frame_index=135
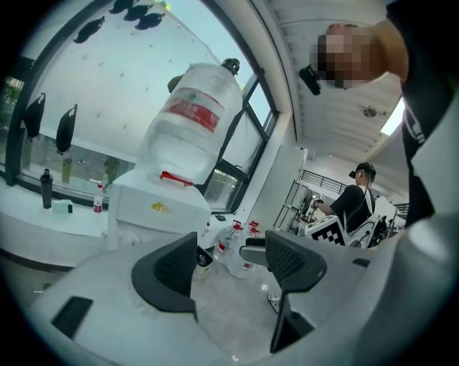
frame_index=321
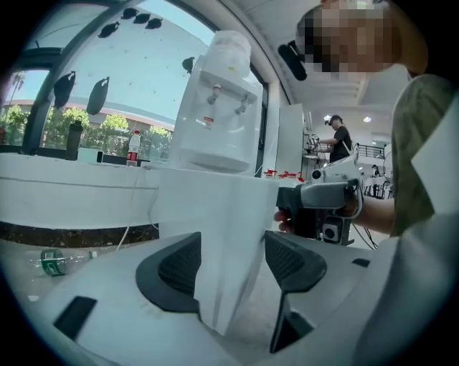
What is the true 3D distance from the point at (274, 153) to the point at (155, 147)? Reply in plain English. The distance from the point at (274, 153) to the point at (155, 147) is 1681 mm.
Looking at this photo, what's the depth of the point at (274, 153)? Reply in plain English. The distance from the camera to the point at (274, 153) is 1759 mm.
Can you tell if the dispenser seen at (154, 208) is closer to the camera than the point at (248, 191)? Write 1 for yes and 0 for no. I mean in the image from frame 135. 1
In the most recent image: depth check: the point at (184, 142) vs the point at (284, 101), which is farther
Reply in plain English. Of the point at (184, 142) and the point at (284, 101), the more remote from the camera is the point at (284, 101).
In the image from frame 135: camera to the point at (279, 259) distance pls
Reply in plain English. The point at (279, 259) is at a depth of 66 mm.
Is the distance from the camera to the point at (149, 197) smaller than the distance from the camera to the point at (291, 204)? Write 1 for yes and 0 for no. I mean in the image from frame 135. 1
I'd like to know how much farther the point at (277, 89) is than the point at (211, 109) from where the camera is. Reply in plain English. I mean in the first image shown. The distance from the camera to the point at (277, 89) exceeds that to the point at (211, 109) by 1042 mm.
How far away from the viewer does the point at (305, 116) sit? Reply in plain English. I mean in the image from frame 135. The point at (305, 116) sits 1891 mm from the camera.
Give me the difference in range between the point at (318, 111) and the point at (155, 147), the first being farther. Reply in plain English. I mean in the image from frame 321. From the camera, the point at (318, 111) is more distant than the point at (155, 147) by 1458 mm.
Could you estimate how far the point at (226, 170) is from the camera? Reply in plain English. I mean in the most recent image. From where the picture was taken, the point at (226, 170) is about 337 mm away.
